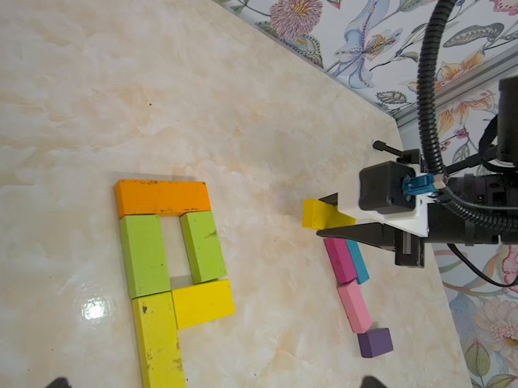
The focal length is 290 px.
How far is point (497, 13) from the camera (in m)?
0.525
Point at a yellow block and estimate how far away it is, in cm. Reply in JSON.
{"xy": [317, 214], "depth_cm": 30.2}
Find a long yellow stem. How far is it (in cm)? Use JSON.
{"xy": [163, 363], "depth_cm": 21.3}
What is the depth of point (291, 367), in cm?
30.5
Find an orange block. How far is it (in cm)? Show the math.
Pixel: (163, 198)
Opposite edges: (161, 180), (163, 216)
Size in pixels = √((163 − 161)² + (216 − 180)²) = 36 px
Physical size ≈ 2.9 cm
Depth = focal length × physical size / size in pixels = 290 × 2.9 / 36 = 23.4 cm
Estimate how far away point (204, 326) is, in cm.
25.7
